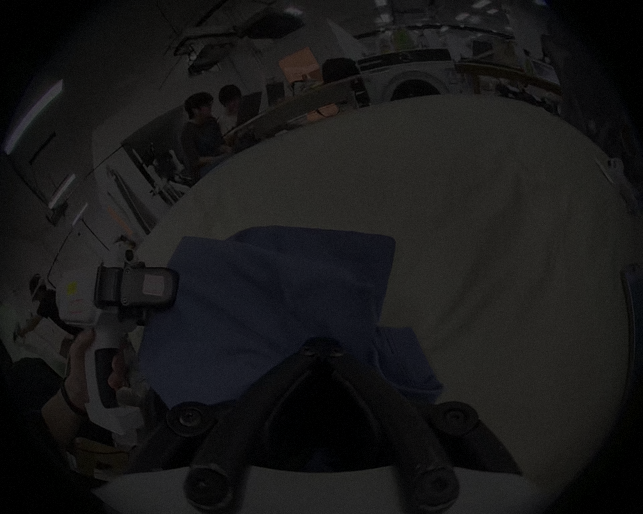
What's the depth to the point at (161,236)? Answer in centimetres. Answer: 53.4 cm
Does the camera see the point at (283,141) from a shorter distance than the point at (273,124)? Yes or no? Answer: yes
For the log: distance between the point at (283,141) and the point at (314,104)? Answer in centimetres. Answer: 56.1 cm
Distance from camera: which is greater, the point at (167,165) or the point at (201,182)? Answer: the point at (167,165)
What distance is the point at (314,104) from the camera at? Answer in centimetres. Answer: 94.6 cm
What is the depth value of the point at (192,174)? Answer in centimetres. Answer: 135.2 cm
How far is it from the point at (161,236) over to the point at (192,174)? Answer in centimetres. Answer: 119.7 cm
